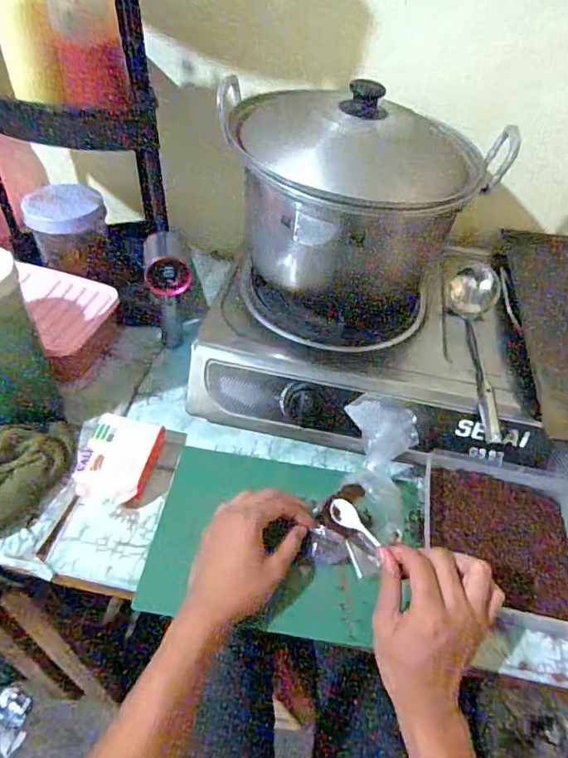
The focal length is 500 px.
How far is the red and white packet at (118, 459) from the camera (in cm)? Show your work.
Edges: (127, 417), (105, 503)
Actual size ≈ 9.9 cm
Size in pixels = √((127 - 105)² + (503 - 417)²) = 89 px
Depth = focal length · actual size / size in pixels = 500 · 9.9 / 89 = 55.6 cm
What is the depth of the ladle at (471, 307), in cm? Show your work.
Edges: (484, 263), (486, 442)
Actual size ≈ 21.1 cm
Size in pixels = √((486 - 484)² + (442 - 263)²) = 179 px
Depth = focal length · actual size / size in pixels = 500 · 21.1 / 179 = 58.9 cm
